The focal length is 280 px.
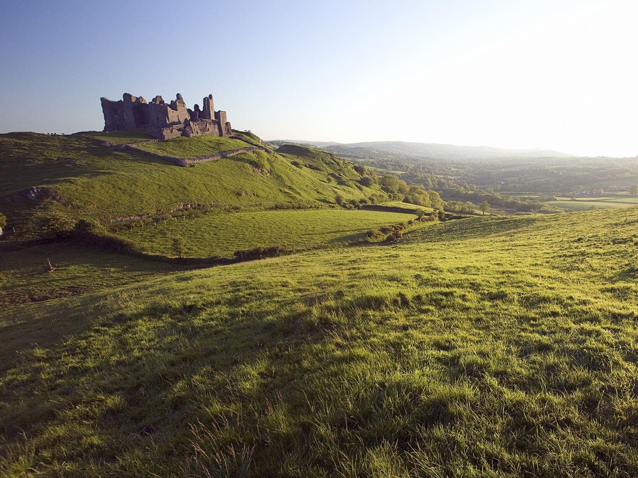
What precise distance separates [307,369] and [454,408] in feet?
9.95

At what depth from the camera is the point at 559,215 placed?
3390 centimetres

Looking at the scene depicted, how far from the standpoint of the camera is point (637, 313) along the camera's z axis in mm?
7460

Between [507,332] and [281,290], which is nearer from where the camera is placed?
[507,332]

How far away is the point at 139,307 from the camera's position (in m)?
13.1

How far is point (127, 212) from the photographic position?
157ft

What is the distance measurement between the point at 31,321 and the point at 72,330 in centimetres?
704

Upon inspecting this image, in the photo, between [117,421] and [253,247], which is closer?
[117,421]

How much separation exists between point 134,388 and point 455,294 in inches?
394

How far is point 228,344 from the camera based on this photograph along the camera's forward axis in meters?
8.50

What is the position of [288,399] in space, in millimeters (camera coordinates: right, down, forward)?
(-546, 2948, 5231)

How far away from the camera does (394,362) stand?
19.1 ft

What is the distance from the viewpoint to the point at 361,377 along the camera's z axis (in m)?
5.28

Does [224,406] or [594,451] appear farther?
[224,406]

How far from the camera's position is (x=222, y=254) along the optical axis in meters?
35.7

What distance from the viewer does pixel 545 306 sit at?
28.1ft

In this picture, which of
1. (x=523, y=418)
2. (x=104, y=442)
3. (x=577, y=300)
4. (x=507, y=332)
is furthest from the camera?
(x=577, y=300)

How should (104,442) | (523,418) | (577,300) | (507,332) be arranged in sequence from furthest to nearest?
(577,300) > (507,332) > (104,442) > (523,418)

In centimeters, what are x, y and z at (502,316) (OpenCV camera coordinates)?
(540, 228, 810)

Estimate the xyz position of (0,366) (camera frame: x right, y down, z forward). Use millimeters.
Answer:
(-10711, 4315, 10099)

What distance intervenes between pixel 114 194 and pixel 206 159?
29.3 metres

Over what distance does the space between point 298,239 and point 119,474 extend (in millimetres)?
39783

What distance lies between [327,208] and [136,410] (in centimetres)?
6823
